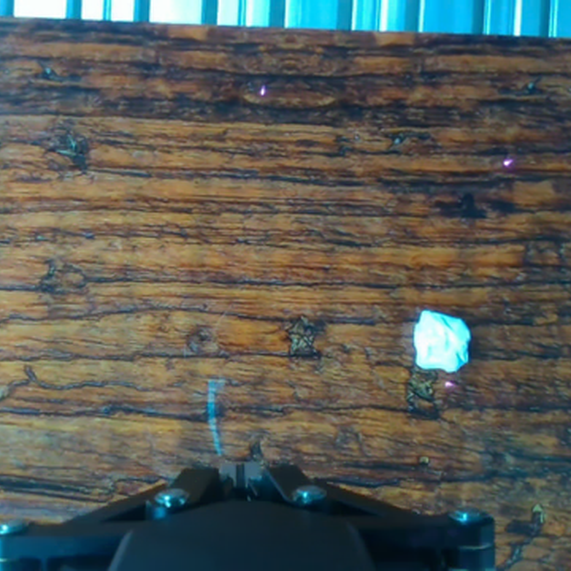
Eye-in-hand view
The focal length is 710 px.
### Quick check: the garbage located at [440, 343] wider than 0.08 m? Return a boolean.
false

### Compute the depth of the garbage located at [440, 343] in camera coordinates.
42.7 cm

